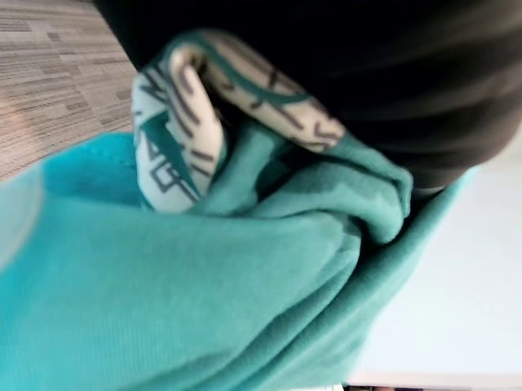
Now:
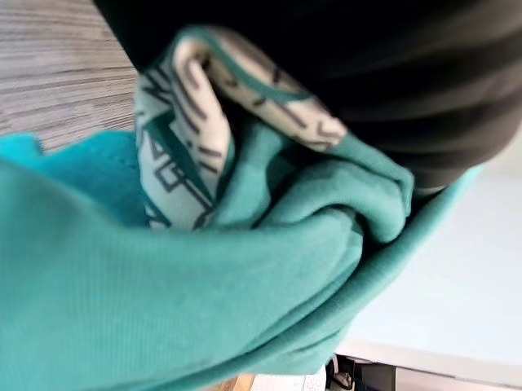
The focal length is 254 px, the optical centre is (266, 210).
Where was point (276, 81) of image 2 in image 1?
moved
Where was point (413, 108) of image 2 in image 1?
on the gripper
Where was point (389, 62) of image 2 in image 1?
on the gripper
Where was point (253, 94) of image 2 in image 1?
moved
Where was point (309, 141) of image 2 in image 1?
moved
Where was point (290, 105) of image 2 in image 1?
moved
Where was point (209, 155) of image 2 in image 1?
moved
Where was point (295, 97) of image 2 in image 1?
moved
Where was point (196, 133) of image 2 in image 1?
moved
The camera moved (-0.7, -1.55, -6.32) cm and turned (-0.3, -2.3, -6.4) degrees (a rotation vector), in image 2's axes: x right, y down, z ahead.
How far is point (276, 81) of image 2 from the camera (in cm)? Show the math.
Same point in image 1: it moved, so can't triangulate
Estimated depth ~ 6.0 cm
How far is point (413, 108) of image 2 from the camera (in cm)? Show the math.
Same point in image 1: it moves with the camera, so can't triangulate
Estimated depth ~ 6.1 cm
